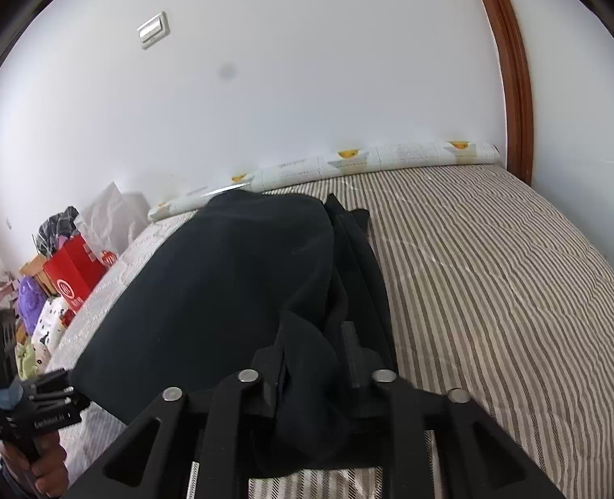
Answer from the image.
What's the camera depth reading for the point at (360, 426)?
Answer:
0.058 m
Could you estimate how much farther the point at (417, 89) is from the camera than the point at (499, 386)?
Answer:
0.305 m
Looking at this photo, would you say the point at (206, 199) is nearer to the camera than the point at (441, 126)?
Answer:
No
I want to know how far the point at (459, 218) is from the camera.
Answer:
0.285 m
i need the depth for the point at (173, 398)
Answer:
0.060 m
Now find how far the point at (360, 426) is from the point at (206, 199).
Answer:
0.581 m
